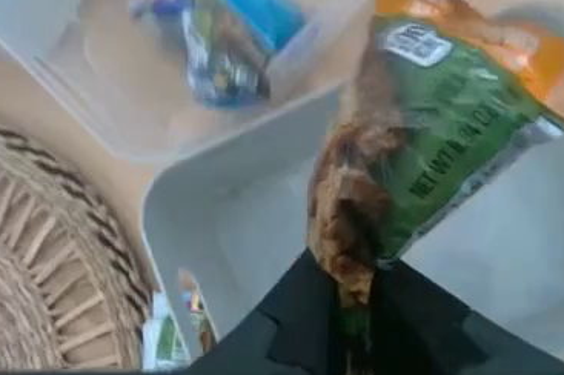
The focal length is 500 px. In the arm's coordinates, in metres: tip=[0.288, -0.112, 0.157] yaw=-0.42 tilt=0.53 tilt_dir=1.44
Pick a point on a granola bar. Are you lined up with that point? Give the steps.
Granola bar: pixel (440, 114)
Going straight down, the gripper lands at: (348, 273)
Error right in the picture ≈ 0.017 m
Error up in the picture ≈ 0.025 m
Picture right, in the arm's axes = (cos(yaw), sin(yaw)) = (cos(-0.42), sin(-0.42)) = (0.913, -0.408)
Picture up, in the arm's axes = (-sin(yaw), cos(yaw)) = (0.408, 0.913)
Move = error right · picture right + error up · picture up = 0.017 · (0.913, -0.408) + 0.025 · (0.408, 0.913) = (0.026, 0.016) m
Target = tip + move = (0.288, -0.112) + (0.026, 0.016) = (0.314, -0.096) m
Length of the move = √(0.026² + 0.016²) = 0.031 m
Lined up (within 0.02 m)? 0.031 ≥ 0.02, so no
